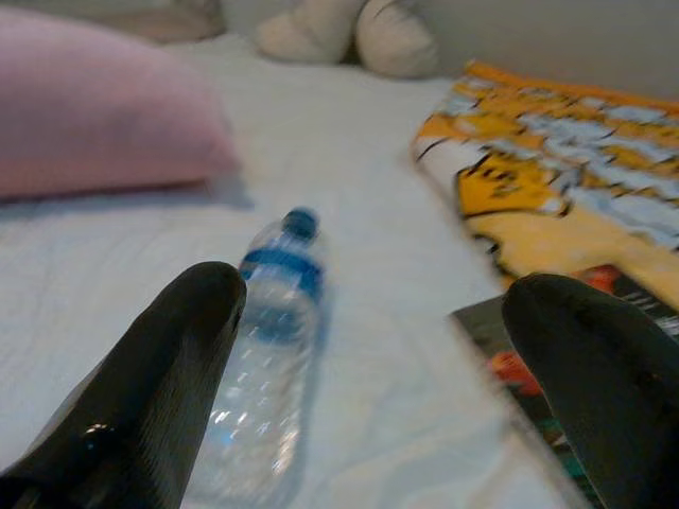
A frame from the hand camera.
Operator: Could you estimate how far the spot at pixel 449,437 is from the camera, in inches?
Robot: approximately 9.6 in
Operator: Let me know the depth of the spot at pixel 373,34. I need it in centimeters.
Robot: approximately 101.9 cm
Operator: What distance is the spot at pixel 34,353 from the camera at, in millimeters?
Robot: approximately 273 mm
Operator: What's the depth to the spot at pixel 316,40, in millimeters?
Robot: approximately 1075 mm
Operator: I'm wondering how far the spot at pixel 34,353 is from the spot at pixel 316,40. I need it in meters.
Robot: approximately 1.006 m
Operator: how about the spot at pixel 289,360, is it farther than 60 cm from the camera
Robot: no
